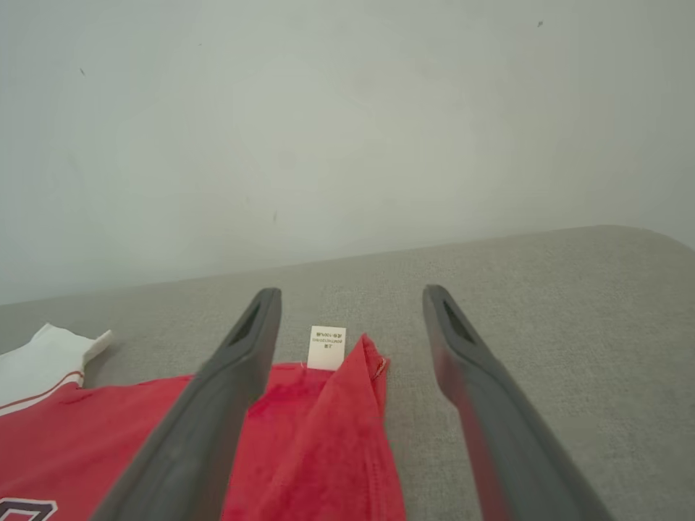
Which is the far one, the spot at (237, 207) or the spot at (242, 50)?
The spot at (237, 207) sits farther back.
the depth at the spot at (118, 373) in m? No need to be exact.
0.31 m from the camera.
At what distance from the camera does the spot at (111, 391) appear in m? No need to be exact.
It's about 0.27 m away.
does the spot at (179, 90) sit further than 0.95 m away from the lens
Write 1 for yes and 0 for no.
0
